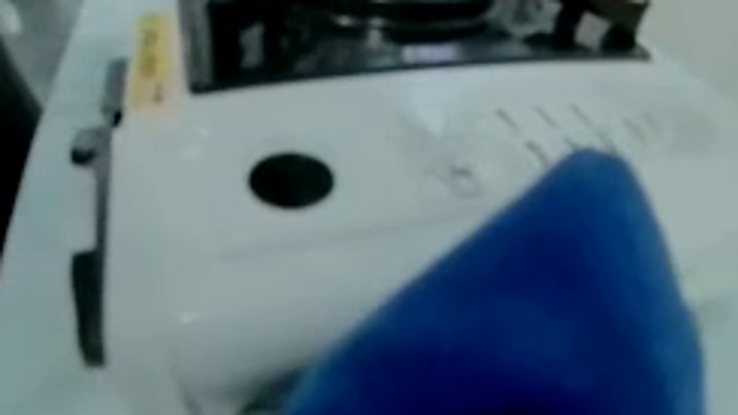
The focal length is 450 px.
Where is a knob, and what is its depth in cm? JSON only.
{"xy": [288, 177], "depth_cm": 11.3}
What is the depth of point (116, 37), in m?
0.315
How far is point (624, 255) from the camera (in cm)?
7.4
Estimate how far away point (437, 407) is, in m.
0.086
